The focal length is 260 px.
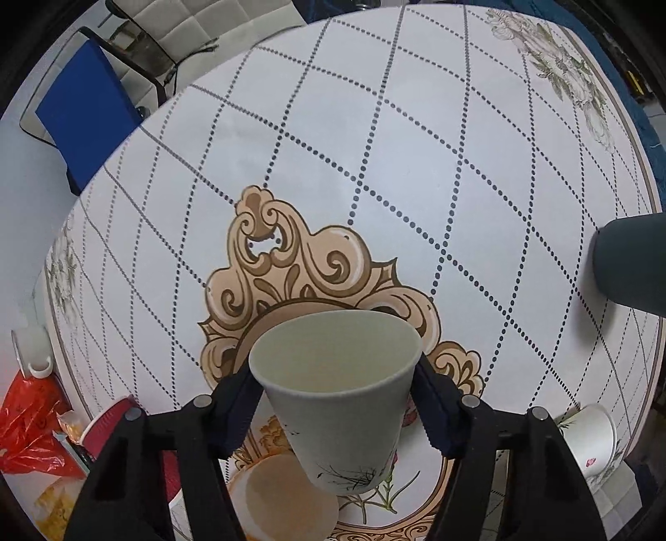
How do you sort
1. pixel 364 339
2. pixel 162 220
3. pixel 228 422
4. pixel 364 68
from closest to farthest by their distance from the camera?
pixel 228 422, pixel 364 339, pixel 364 68, pixel 162 220

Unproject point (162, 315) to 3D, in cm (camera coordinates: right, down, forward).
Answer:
(-13.5, 2.6, 16.7)

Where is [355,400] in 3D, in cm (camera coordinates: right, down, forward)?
(0.7, 3.7, 7.4)

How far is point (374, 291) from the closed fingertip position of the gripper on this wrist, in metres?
0.040

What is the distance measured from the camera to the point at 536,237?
12.8 centimetres

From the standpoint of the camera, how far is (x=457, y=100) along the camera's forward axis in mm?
125

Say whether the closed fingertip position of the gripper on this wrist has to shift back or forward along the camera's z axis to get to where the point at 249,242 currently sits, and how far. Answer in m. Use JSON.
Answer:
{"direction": "forward", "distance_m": 0.022}

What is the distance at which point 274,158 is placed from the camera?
0.145 metres

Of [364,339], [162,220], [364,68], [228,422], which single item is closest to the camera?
[228,422]

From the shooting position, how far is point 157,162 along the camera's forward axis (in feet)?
0.511

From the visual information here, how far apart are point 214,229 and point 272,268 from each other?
0.166 feet

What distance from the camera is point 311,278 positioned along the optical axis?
0.149 metres

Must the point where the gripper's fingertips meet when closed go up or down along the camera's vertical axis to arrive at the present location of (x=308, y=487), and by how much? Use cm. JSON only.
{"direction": "down", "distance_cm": 11.1}

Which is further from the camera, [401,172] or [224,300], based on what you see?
[224,300]

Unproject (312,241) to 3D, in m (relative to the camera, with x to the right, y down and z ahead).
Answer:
(-0.013, -0.024, 0.147)

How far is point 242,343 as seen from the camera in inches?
6.29

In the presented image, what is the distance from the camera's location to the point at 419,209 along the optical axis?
5.40 inches

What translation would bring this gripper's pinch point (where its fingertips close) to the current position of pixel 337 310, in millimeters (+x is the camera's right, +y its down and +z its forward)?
(2, -19, 19)

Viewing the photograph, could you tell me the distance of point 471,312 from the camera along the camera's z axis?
0.139 meters

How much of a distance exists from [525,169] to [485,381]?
0.146 metres

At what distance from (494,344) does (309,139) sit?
17.6 cm

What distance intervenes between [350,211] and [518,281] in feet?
0.381

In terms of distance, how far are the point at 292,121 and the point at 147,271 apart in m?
0.158

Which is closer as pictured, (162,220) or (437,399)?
(437,399)

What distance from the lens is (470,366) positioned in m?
0.142

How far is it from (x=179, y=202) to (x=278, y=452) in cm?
20.4

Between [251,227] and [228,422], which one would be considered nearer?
[228,422]
